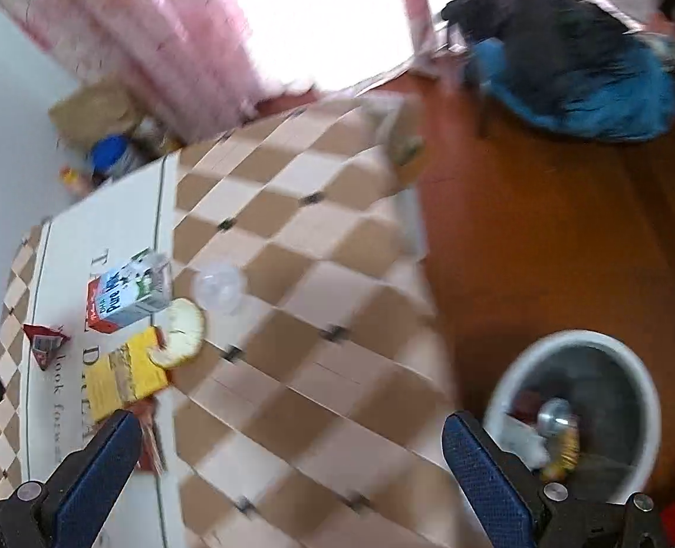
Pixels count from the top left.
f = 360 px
Measured point to point, point <405, 397> and the table at pixel <294, 275> are 127 millimeters apart.
Measured point to point, point <354, 289> and point <545, 207> are 686 millimeters apart.
Measured point to point, point <226, 228> and point <297, 101> are 847 millimeters apart.
Measured point to point, point <105, 209> and point <60, 145> are 868 millimeters apart.
The estimated depth of the table at pixel <294, 275> from the camera is 287 millimeters.
The range from the camera to point <226, 228> is 322 millimeters.
Of point <60, 145> and point <545, 207>, the more distant from the viewpoint is point <60, 145>.
In camera coordinates, point <297, 101> has a depth of 1015 millimeters.
